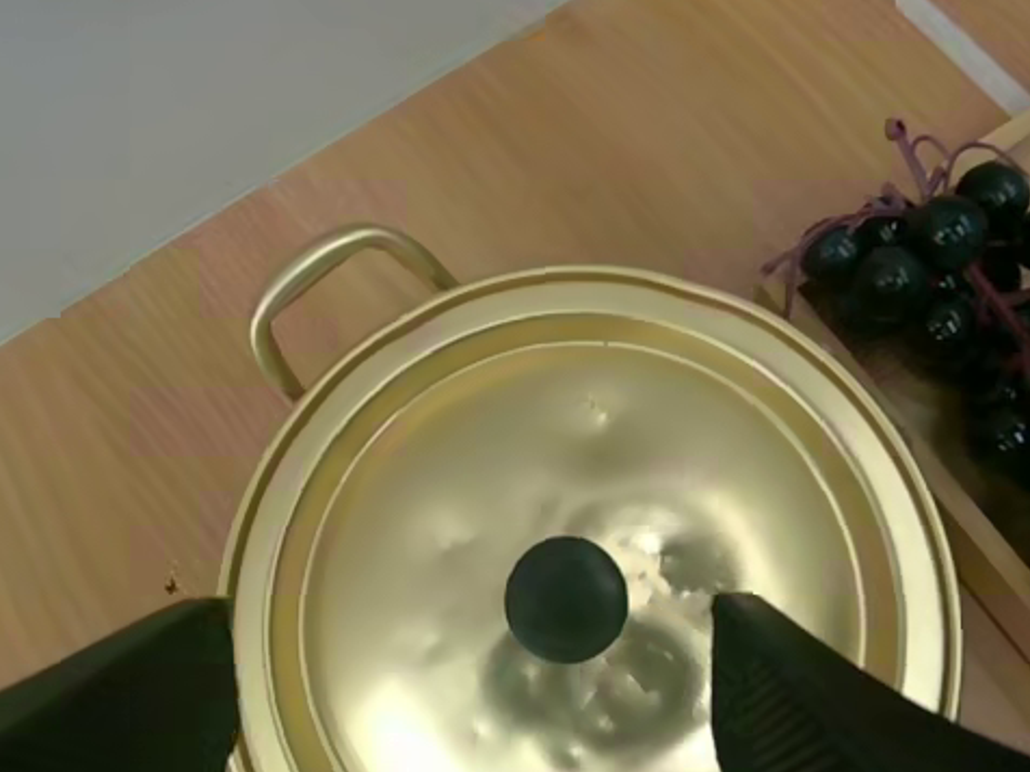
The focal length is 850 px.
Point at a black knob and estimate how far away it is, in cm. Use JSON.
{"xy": [568, 589], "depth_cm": 16.6}
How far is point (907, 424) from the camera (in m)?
0.26
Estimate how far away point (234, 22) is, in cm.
34.0
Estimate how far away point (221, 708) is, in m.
0.11
